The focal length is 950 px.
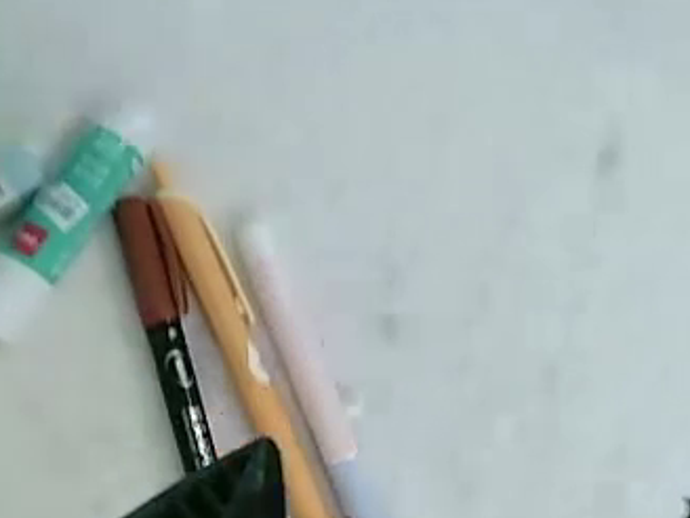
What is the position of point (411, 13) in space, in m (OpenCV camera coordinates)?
(0.023, -0.083, 0.329)

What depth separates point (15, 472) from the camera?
27.2 cm

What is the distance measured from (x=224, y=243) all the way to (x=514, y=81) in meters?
0.12

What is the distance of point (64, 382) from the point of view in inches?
11.03

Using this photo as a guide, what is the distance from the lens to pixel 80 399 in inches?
11.02

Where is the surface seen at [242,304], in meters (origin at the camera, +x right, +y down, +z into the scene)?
(-0.032, 0.014, 0.293)

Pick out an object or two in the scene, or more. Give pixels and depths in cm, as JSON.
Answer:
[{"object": "orange pen", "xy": [249, 388], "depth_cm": 28.6}, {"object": "pale pen", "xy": [325, 407], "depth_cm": 29.0}, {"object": "brown pen", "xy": [175, 380], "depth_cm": 27.8}]

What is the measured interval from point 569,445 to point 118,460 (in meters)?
0.14

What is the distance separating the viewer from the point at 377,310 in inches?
11.84

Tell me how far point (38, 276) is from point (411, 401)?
117mm

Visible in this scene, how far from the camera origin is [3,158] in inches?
11.34

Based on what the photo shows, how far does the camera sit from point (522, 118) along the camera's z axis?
0.33 m

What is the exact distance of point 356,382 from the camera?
29.4 centimetres

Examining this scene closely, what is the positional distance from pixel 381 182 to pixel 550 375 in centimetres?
8.3

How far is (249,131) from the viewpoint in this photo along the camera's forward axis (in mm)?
309
